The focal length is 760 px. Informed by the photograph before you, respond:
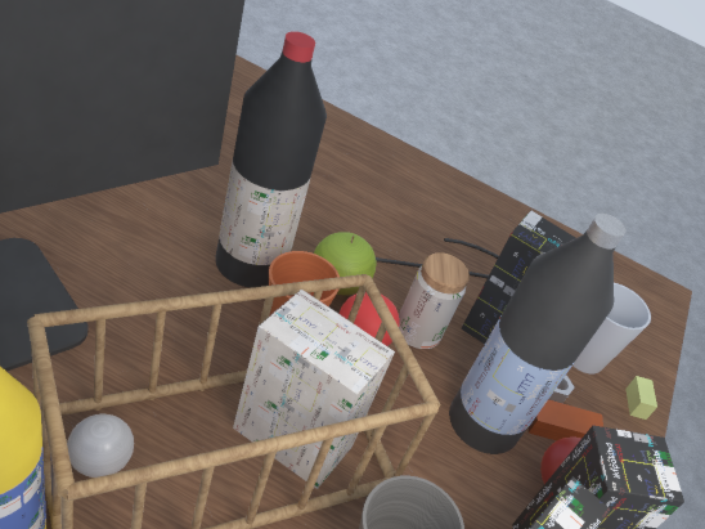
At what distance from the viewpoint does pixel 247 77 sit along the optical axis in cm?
126.2

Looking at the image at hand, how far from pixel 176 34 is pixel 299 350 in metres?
0.32

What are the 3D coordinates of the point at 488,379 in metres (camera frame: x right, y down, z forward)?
(0.142, 0.120, 0.778)

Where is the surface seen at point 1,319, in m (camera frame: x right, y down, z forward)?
(-0.356, 0.057, 0.799)

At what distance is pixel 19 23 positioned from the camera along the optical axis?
623mm

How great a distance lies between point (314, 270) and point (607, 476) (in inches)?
16.30

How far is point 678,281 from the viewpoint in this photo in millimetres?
2671

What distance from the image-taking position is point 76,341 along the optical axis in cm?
80.3

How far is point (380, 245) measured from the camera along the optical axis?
1.04 meters

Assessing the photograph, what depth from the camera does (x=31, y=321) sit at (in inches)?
25.23

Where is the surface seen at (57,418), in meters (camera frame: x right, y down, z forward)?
(-0.220, 0.116, 0.583)

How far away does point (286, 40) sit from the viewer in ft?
2.45

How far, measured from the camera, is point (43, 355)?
61.9 centimetres

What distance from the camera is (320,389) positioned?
2.202 feet
